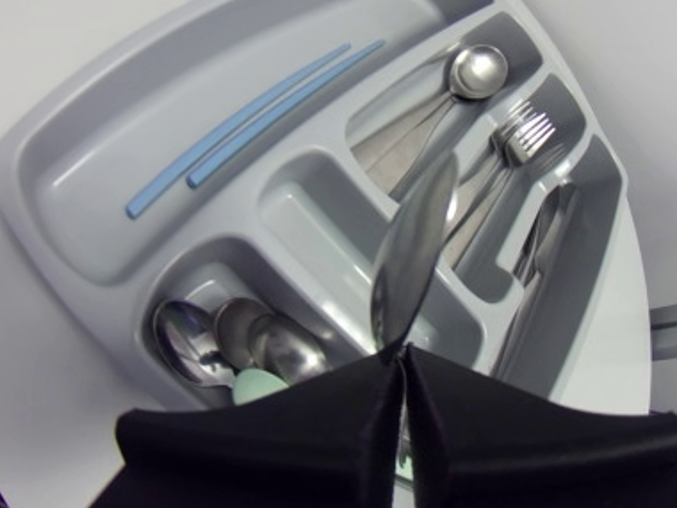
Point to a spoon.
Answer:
(412,241)

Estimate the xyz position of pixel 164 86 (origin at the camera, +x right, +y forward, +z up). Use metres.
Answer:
(-0.092, 0.182, 0.083)

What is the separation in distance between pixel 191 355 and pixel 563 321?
220mm

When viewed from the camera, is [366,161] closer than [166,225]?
No

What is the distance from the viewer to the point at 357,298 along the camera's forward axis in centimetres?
19.6

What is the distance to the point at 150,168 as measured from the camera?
0.572 feet

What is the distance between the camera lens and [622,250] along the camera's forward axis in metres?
0.38

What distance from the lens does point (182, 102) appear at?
18.8 cm

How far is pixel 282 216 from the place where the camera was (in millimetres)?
185

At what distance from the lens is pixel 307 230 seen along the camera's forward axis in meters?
0.19

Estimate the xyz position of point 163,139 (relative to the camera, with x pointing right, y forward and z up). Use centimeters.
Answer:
(-8.7, 18.0, 5.4)

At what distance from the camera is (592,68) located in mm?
445

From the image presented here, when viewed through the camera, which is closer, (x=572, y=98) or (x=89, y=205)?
(x=89, y=205)

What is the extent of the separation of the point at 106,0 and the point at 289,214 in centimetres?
17.6

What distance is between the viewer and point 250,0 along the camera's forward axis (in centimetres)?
17.6

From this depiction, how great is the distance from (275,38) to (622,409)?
443mm

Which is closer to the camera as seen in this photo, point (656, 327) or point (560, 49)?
point (656, 327)

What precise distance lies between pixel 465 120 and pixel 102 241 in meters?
0.24
